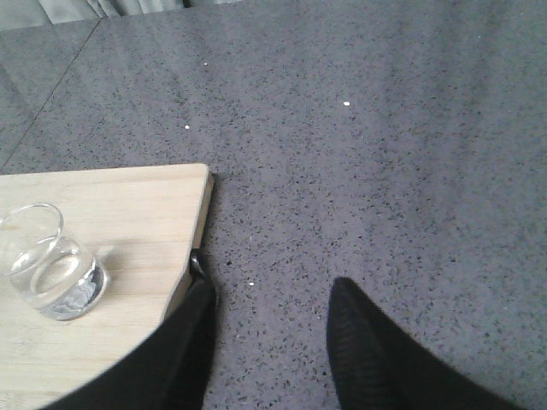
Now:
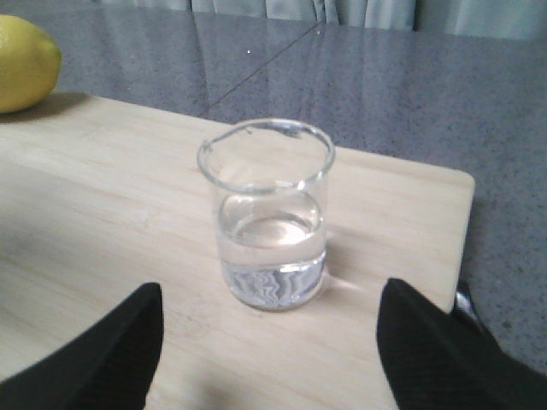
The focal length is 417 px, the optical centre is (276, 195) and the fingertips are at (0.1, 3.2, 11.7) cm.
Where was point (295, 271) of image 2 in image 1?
[78, 291]
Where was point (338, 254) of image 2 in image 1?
[117, 261]
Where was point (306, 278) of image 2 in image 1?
[88, 289]
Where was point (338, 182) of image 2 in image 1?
[114, 202]
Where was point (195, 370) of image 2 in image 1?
[32, 372]
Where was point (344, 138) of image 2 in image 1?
[129, 149]
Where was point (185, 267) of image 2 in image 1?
[14, 310]
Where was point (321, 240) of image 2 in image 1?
[87, 260]
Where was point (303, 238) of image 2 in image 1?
[76, 265]
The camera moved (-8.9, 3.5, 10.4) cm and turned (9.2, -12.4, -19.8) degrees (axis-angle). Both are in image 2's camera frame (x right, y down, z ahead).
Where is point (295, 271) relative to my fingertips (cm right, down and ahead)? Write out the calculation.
In image 1: (78, 291)
Lens distortion: small
Corrected for the turn = (78, 291) rotated by (-9.2, 12.4, 19.8) degrees = (143, 296)
Shift in x = 143 - 295 = -152 px
Pixels from centre = 143 - 276 = -133 px
Depth = (focal length * move right - pixels from centre * move ahead) / shift = (417 * (-8.9) - (-133) * 10.4) / (-152) = (-3711.3 - (-1383.2)) / (-152) = -2328.1 / (-152) = 15.3 cm
Right of the camera = (x - centre x) * depth / focal length = (295 - 276) * 15.3 / 417 = 0.7 cm
Down from the camera = (y - centre y) * depth / focal length = (271 - 195) * 15.3 / 417 = 2.8 cm
Offset = (right, down, depth) - fingertips = (0.7, 2.8, 15.3) - (0.1, 3.2, 11.7) = (0.6, -0.4, 3.6) cm
Between the fingers? no
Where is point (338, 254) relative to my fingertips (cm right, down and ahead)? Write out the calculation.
In image 1: (117, 261)
Lens distortion: small
Corrected for the turn = (117, 261) rotated by (-9.2, 12.4, 19.8) degrees = (186, 283)
Shift in x = 186 - 338 = -152 px
Pixels from centre = 186 - 276 = -90 px
Depth = (focal length * move right - pixels from centre * move ahead) / shift = (417 * (-8.9) - (-90) * 10.4) / (-152) = (-3711.3 - (-936)) / (-152) = -2775.3 / (-152) = 18.3 cm
Right of the camera = (x - centre x) * depth / focal length = (338 - 276) * 18.3 / 417 = 2.7 cm
Down from the camera = (y - centre y) * depth / focal length = (254 - 195) * 18.3 / 417 = 2.6 cm
Offset = (right, down, depth) - fingertips = (2.7, 2.6, 18.3) - (0.1, 3.2, 11.7) = (2.6, -0.6, 6.6) cm
Between the fingers? no
